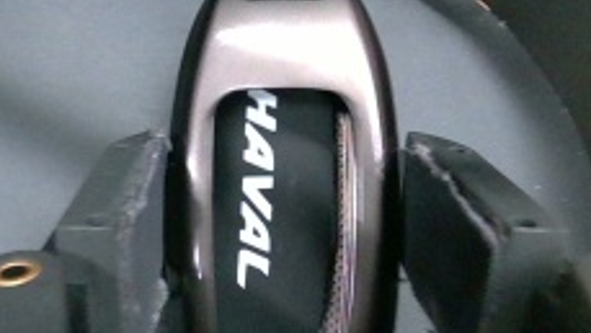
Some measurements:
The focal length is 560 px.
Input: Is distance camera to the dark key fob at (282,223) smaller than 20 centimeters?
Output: Yes.
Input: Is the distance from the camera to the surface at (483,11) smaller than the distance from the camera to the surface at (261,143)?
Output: No.
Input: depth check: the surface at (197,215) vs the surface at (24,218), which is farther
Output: The surface at (24,218).
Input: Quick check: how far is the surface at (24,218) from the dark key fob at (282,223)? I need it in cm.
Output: 5.8 centimeters.
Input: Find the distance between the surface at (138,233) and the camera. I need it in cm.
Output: 7.2 centimeters.
